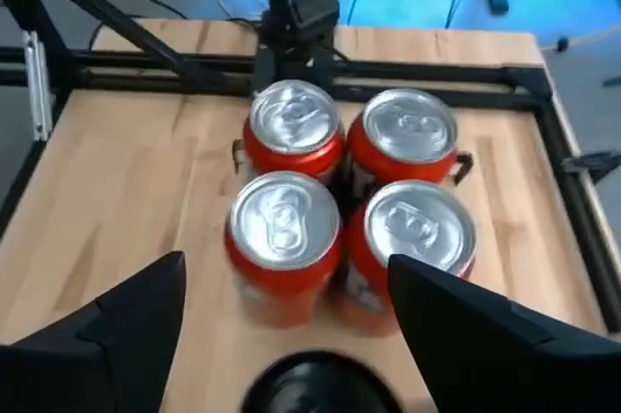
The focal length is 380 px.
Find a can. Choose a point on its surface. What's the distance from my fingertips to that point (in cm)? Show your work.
Where the fingertips would meet: at (297, 268), depth ≈ 10.9 cm
Can: at (282, 227), depth ≈ 18.8 cm
Forward = object depth - fingertip depth = 18.8 - 10.9 = 7.9 cm
Right of the fingertips ≈ 0.1 cm
Down from the fingertips ≈ -0.7 cm
Distance = √(forward² + right² + down²) = √(7.9² + 0.1² + (-0.7)²) = 7.9 cm
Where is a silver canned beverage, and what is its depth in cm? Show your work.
Pixel: (293, 131)
Opposite edges: (245, 122), (342, 135)
Apparent size = √((342 - 245)² + (135 - 122)²) = 98 px
True size ≈ 5.8 cm
Distance from the camera = focal length · true size / apparent size = 380 · 5.8 / 98 = 22.5 cm
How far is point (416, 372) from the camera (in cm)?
39.6
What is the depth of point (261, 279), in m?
0.18
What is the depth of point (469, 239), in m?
0.18
